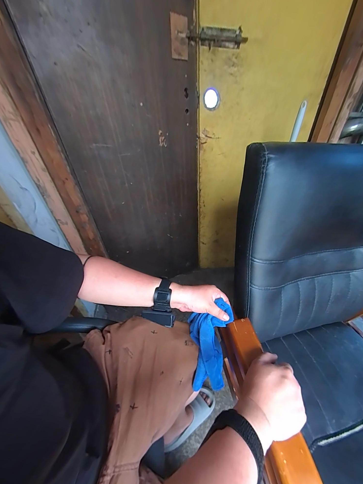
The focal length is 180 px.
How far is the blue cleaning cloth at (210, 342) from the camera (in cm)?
48.3
